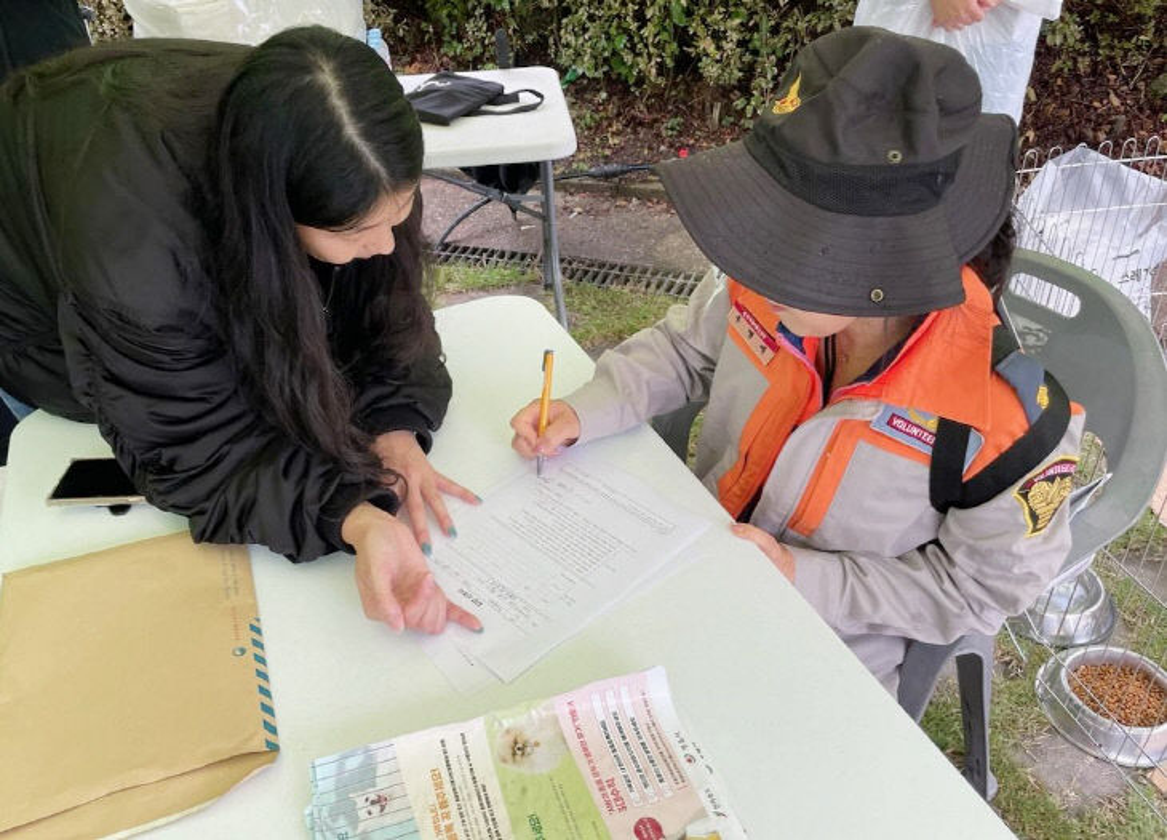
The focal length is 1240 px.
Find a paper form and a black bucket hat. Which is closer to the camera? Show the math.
Paper form: at (550, 562), depth ≈ 124.7 cm
Black bucket hat: at (856, 181), depth ≈ 107.5 cm
Compare the depths: 107.5 < 124.7
Closer: black bucket hat
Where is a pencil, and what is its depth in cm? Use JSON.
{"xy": [545, 404], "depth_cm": 137.1}
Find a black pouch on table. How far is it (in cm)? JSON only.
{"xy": [464, 98], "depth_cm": 235.1}
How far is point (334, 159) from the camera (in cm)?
115.9
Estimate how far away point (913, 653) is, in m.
1.367
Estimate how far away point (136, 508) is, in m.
1.316
